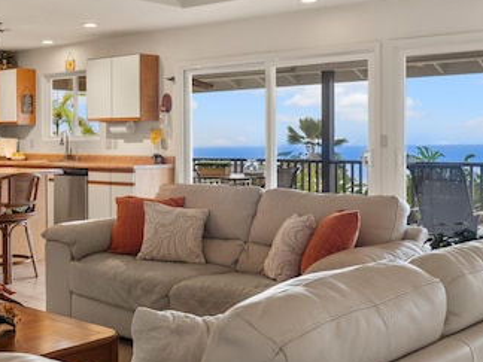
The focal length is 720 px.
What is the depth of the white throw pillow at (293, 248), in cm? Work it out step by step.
Endpoints: (299, 214), (276, 280)
True size ≈ 37.3 cm
Size in pixels = √((299 − 276)² + (280 − 214)²) = 70 px
Distance = focal length × true size ÷ size in pixels = 720 × 37.3 ÷ 70 = 383.7 cm
